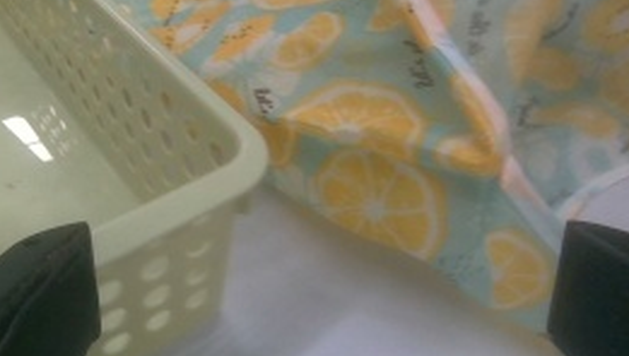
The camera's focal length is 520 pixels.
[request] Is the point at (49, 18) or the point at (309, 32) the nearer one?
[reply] The point at (309, 32).
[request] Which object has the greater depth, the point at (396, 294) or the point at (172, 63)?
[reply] The point at (396, 294).
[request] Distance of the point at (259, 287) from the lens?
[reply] Roughly 0.211 metres.
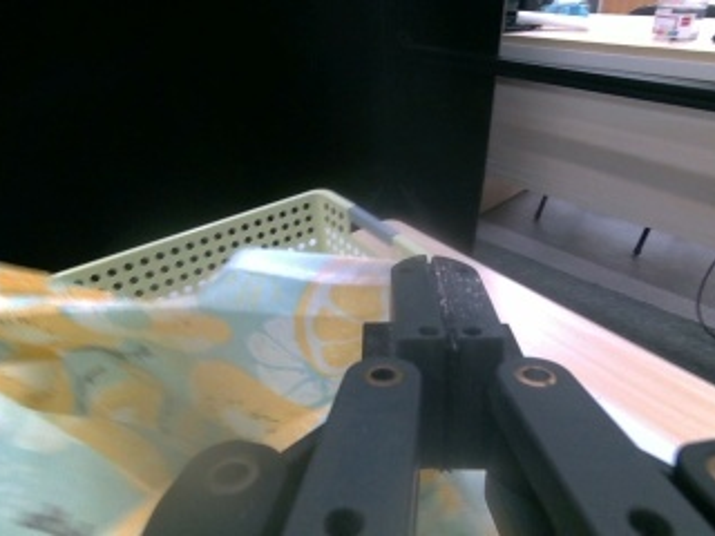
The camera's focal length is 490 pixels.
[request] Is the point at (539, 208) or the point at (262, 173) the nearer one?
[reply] The point at (262, 173).
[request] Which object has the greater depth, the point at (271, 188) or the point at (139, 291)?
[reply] The point at (271, 188).
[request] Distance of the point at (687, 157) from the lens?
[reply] Roughly 1.210 metres.
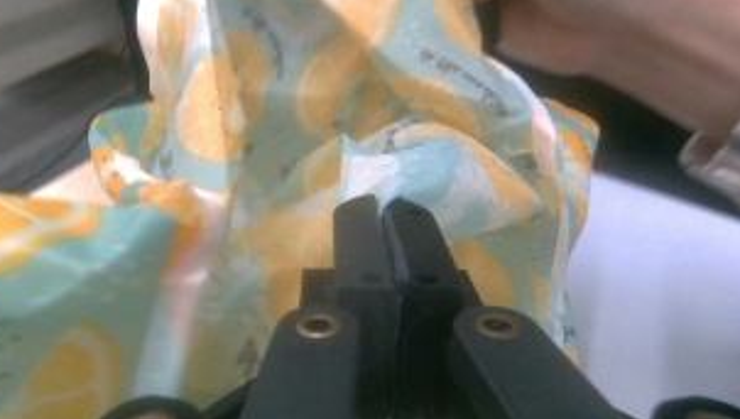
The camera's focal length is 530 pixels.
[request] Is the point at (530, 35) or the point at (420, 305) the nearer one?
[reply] The point at (420, 305).
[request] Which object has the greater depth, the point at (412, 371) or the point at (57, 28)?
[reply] The point at (57, 28).
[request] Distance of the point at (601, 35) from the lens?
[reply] Roughly 0.231 metres.
